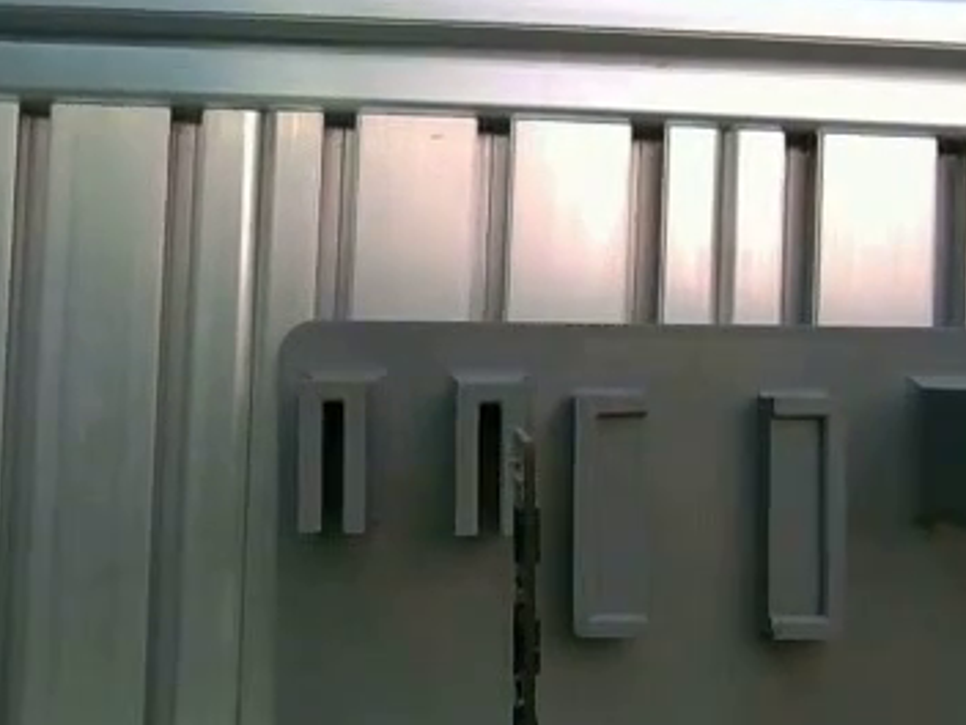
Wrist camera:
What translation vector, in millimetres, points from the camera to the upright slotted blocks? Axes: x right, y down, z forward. [38, 40, 260]
